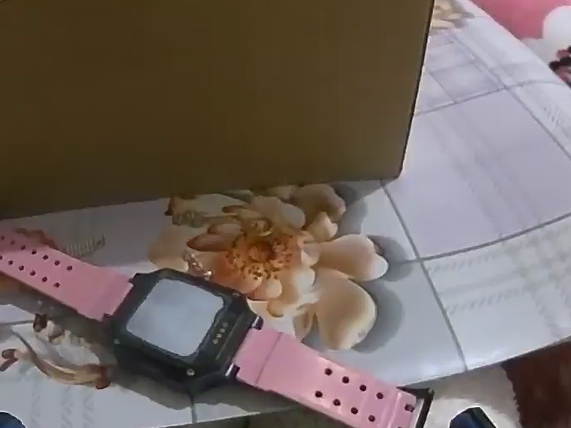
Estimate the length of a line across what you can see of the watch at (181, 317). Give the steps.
Physical size ≈ 4.0 cm
Opposite edges: (158, 381), (196, 277)
Size in the image = √((196 - 158)² + (381 - 277)²) = 111 px
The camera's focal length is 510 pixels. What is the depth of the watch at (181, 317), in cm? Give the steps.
Depth = focal length · physical size / size in the image = 510 · 4.0 / 111 = 18.4 cm
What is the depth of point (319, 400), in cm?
16.5
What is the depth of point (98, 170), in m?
0.22
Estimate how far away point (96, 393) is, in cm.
17.8
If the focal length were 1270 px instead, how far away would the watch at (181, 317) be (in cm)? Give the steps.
Depth = focal length · physical size / size in the image = 1270 · 4.0 / 111 = 45.8 cm
